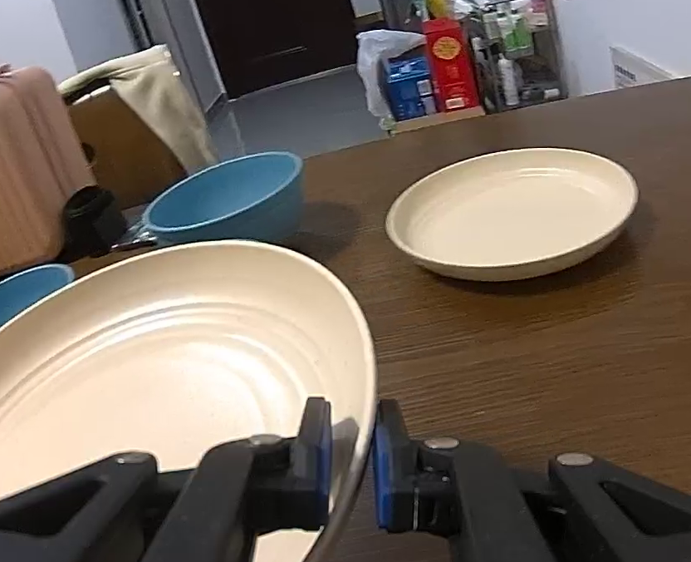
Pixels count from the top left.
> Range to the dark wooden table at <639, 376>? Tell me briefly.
Its depth is about 31.6 cm.
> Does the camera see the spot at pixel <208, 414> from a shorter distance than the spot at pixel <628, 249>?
Yes.
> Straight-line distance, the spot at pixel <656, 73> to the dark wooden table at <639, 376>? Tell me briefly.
It comes to 117.4 cm.
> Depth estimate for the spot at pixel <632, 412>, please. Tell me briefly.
Approximately 29.6 cm.
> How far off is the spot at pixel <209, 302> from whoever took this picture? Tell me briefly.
I'd say 21.6 cm.
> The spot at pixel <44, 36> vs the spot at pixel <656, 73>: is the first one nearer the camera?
No.
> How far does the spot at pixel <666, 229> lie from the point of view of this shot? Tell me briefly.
About 42.6 cm from the camera.
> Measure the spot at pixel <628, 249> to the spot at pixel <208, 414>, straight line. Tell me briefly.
It's about 34.7 cm.
